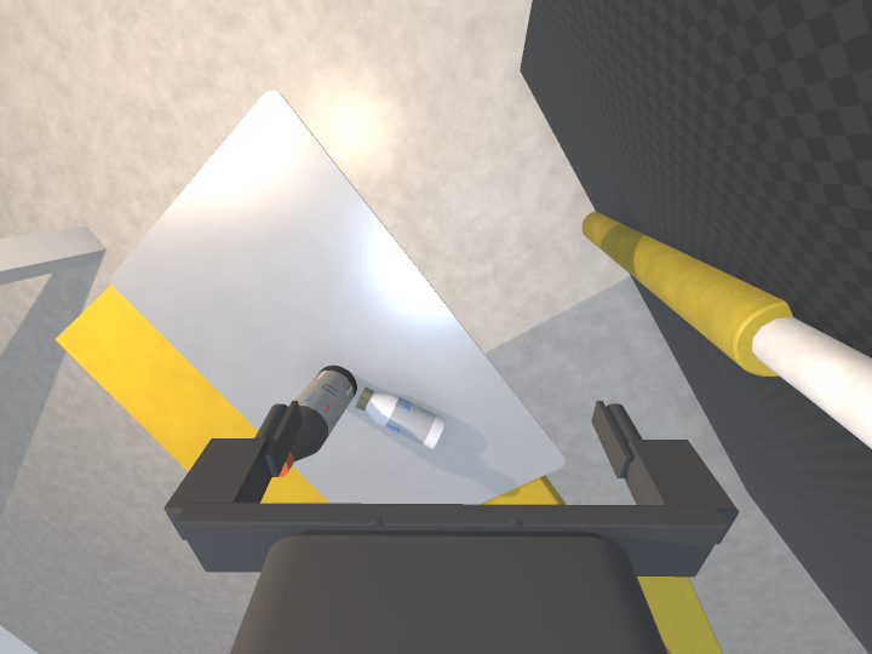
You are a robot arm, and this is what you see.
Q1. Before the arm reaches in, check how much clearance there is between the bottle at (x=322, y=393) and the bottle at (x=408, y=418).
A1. Roughly 10 millimetres

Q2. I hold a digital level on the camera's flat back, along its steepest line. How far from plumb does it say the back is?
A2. Roughly 66°

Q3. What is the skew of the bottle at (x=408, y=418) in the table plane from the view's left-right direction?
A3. Roughly 24°

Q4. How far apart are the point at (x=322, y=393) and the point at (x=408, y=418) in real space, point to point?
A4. Roughly 114 millimetres

